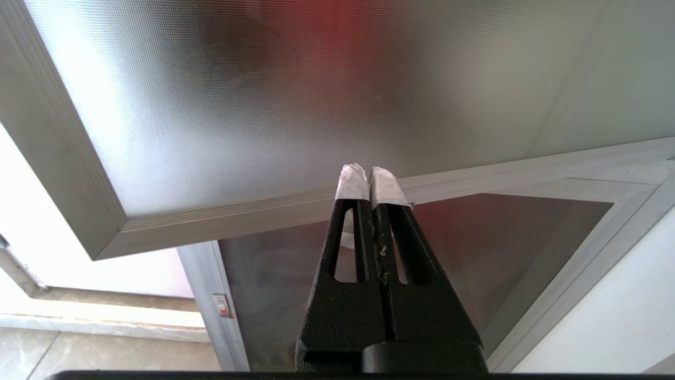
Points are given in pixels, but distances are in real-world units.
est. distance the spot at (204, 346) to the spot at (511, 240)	106.4 cm
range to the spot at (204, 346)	114.4 cm
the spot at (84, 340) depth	113.0 cm
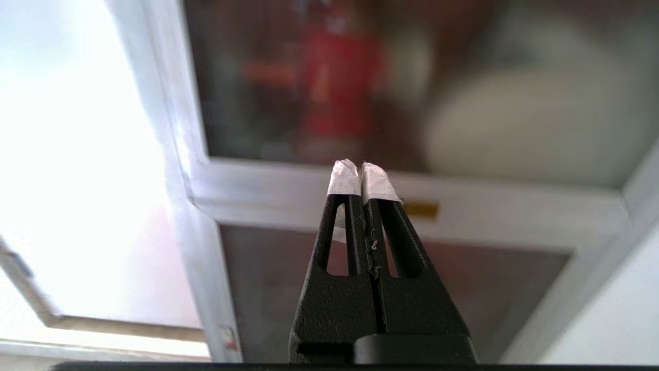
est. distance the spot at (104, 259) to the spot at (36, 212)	19.9 cm
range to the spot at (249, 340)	70.0 cm
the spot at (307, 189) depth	46.1 cm
